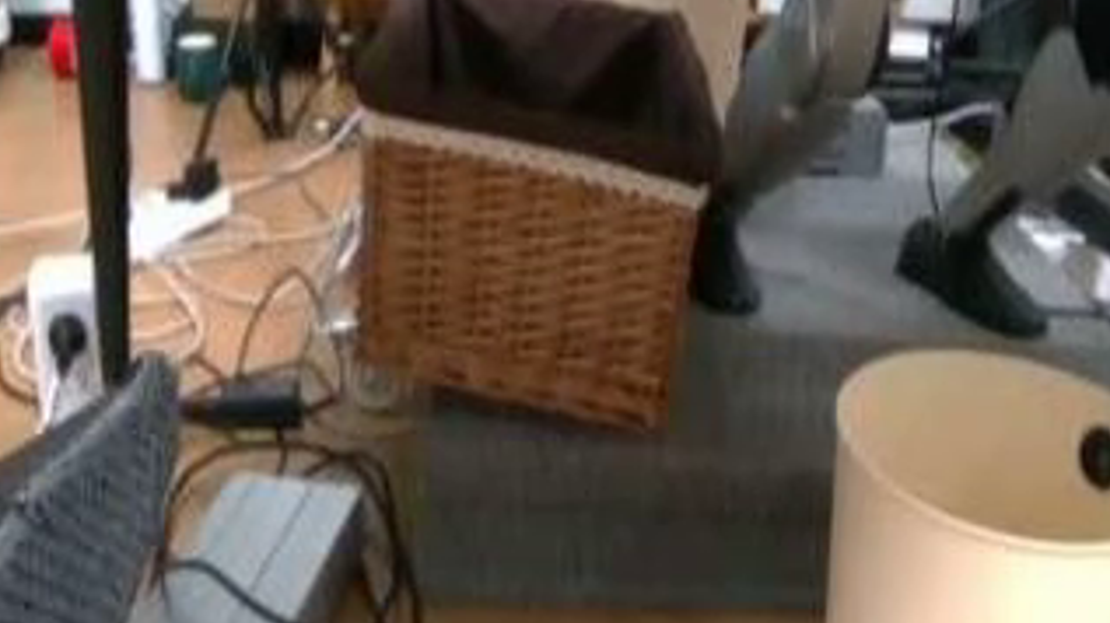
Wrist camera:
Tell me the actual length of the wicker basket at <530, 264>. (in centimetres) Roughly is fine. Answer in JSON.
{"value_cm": 28}

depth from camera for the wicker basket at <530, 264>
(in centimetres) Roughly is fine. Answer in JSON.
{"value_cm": 102}

